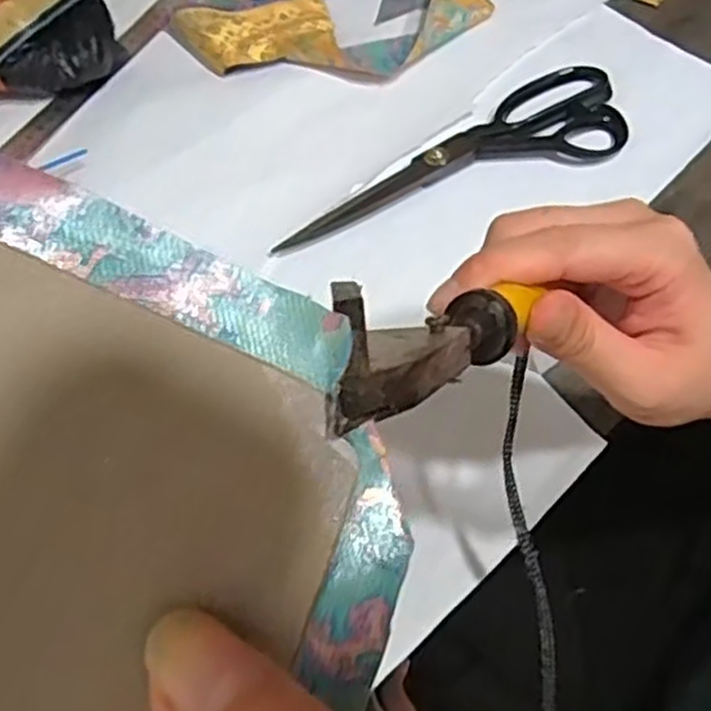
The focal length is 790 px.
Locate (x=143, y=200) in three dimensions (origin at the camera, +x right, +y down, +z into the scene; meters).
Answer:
(-0.136, -0.104, 0.533)

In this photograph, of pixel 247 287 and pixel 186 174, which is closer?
pixel 247 287

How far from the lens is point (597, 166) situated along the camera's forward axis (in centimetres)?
47.3

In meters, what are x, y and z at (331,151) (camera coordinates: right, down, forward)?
(-0.016, -0.139, 0.530)

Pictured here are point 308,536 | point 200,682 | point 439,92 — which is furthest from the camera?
point 439,92

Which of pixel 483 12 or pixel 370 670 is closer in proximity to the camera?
pixel 370 670

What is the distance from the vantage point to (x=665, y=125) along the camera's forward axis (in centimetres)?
48.3

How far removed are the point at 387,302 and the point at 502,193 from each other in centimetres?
10.2

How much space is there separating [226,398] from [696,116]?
0.448m

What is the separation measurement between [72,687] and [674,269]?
200mm

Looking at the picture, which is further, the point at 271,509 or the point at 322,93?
the point at 322,93

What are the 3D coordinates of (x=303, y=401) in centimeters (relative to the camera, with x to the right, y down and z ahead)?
(-0.9, 0.8, 15.4)

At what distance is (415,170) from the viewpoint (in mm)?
482

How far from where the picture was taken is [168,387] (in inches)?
5.78

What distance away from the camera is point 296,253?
47.9cm

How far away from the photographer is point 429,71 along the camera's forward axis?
0.524 metres

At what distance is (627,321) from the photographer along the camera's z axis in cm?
26.5

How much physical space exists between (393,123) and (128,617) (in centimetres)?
43.7

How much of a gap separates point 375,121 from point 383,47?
6.7cm

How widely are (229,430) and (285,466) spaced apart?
12 millimetres

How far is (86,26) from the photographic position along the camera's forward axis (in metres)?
0.565

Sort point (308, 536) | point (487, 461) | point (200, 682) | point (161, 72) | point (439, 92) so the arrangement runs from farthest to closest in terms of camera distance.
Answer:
point (161, 72)
point (439, 92)
point (487, 461)
point (308, 536)
point (200, 682)

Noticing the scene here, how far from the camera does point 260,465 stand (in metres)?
0.149
